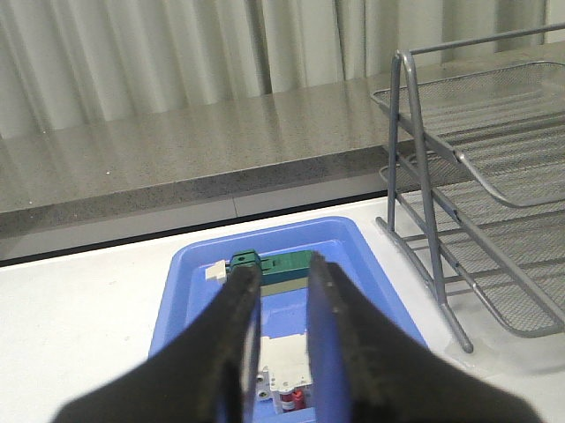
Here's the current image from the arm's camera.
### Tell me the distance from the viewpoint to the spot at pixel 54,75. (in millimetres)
~1164 millimetres.

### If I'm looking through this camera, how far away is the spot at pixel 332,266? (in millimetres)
~112 millimetres.

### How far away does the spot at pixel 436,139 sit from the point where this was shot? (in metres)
~0.397 metres.

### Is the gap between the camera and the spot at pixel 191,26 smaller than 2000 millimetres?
Yes.

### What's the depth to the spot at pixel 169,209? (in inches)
~28.1 inches.

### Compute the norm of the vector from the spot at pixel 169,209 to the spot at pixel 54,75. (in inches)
~27.7 inches.

